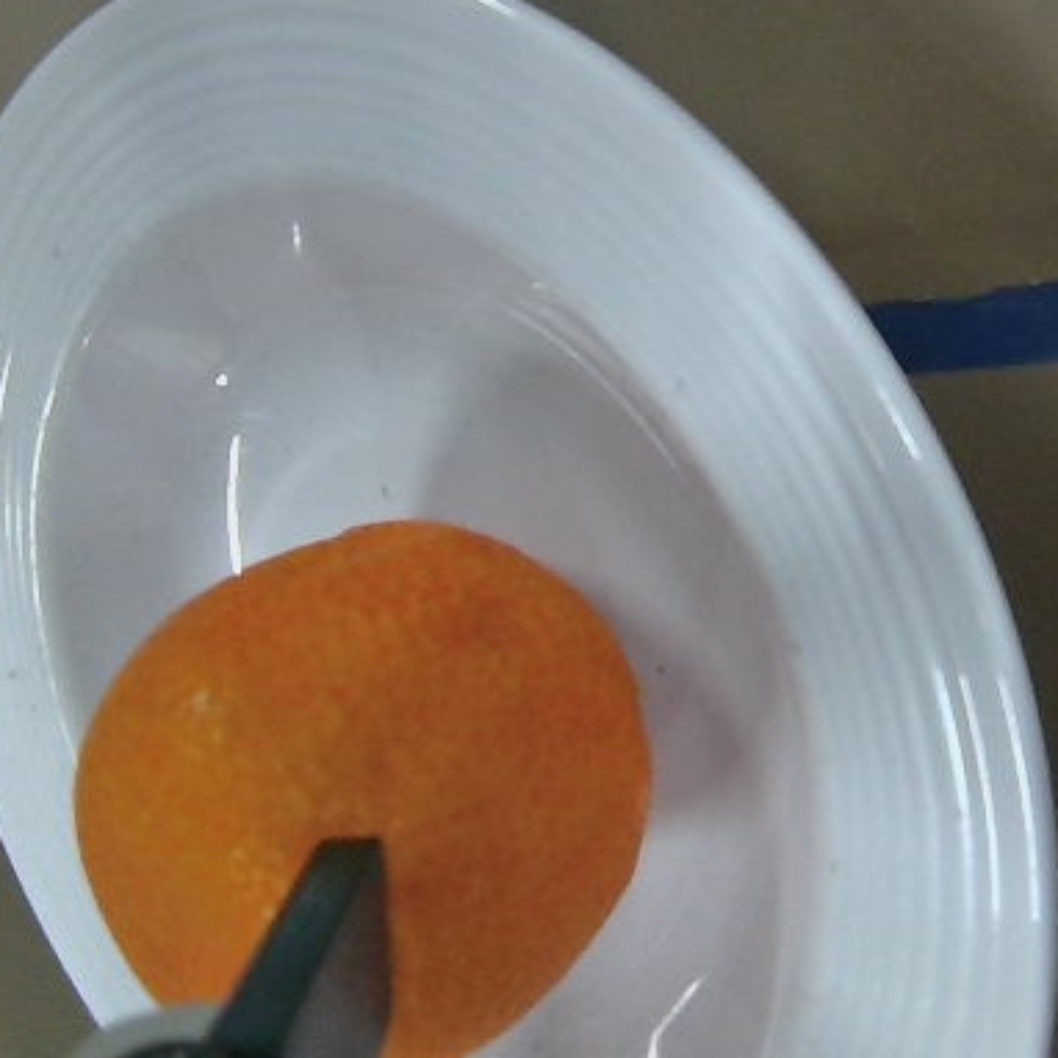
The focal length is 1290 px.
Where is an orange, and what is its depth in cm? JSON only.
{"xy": [361, 768], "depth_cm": 14.6}
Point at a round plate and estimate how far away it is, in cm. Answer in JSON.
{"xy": [893, 563], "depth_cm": 13.6}
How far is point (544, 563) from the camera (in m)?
0.20
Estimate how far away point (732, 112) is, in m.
0.17
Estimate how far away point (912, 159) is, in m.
0.16
